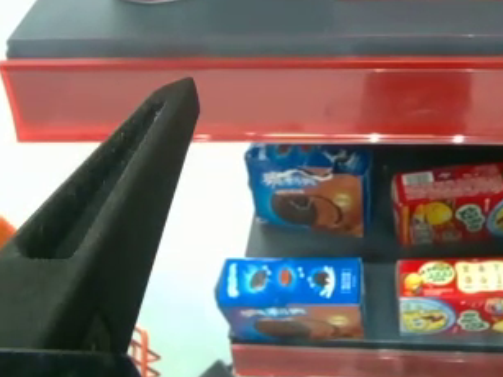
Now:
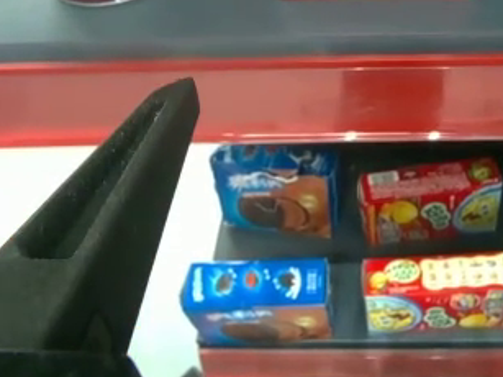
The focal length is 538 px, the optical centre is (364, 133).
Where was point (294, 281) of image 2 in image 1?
[328, 279]
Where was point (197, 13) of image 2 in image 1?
[252, 12]
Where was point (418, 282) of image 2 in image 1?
[453, 285]
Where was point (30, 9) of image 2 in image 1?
[87, 4]
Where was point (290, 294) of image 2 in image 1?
[324, 292]
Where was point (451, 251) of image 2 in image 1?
[486, 254]
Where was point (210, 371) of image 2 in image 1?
[241, 366]
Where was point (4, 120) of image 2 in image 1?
[61, 115]
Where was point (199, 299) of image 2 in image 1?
[233, 294]
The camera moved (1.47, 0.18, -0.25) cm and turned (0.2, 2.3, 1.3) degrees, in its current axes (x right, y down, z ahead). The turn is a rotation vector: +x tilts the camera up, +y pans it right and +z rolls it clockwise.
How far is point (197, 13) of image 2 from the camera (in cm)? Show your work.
Match in image 1: (252, 12)
Lens distortion: small
Without the rotation = (252, 12) rotated by (-0.2, -2.3, -1.3) degrees = (227, 16)
Shift in x = 227 - 197 = 30 px
Pixels from centre = 227 - 364 = -137 px
Depth = (focal length × move right - pixels from centre × move ahead) / shift = (538 × 1.47 - (-137) × (-0.25)) / 30 = (790.86 - 34.25) / 30 = 756.61 / 30 = 25.2 cm
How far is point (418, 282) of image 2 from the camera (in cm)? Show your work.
Match in image 1: (453, 285)
Lens distortion: small
Without the rotation = (453, 285) rotated by (-0.2, -2.3, -1.3) degrees = (434, 284)
Shift in x = 434 - 418 = 16 px
Pixels from centre = 434 - 364 = 70 px
Depth = (focal length × move right - pixels from centre × move ahead) / shift = (538 × 1.47 - 70 × (-0.25)) / 16 = (790.86 - (-17.5)) / 16 = 808.36 / 16 = 50.5 cm
